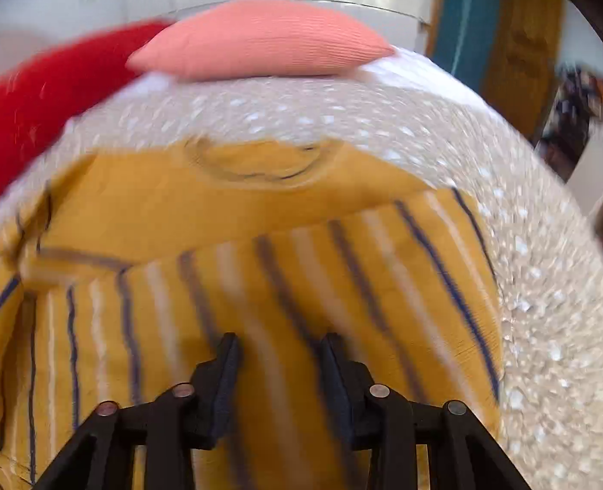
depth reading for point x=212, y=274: 5 inches
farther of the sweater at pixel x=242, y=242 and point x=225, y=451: the sweater at pixel x=242, y=242
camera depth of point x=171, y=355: 4 inches
